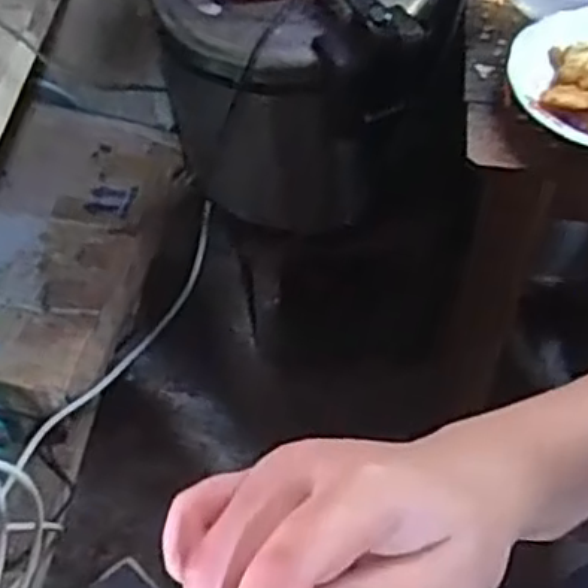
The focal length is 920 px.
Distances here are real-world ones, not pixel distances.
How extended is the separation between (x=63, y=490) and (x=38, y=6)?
661 millimetres

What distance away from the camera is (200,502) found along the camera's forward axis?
0.979ft

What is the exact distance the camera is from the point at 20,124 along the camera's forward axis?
1515 mm

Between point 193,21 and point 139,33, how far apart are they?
470 mm

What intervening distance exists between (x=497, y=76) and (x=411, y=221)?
36.6 centimetres

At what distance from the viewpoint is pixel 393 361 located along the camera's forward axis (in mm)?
1546

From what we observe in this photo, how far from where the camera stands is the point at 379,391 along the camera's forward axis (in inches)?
62.51

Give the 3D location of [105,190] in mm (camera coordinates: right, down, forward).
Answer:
(-311, -172, 1522)

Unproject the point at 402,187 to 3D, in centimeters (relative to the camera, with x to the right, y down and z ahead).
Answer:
(14.3, -14.1, 120.7)

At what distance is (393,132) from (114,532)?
748 millimetres

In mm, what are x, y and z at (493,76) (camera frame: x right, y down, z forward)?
(207, -226, 949)

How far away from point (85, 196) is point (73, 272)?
0.154 metres

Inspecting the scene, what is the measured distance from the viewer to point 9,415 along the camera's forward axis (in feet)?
4.443

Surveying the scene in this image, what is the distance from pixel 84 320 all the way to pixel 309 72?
58.7 cm

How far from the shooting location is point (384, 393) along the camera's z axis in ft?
5.219

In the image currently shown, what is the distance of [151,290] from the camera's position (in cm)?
149.9

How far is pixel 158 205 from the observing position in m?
1.490

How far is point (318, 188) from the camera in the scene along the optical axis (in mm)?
1217
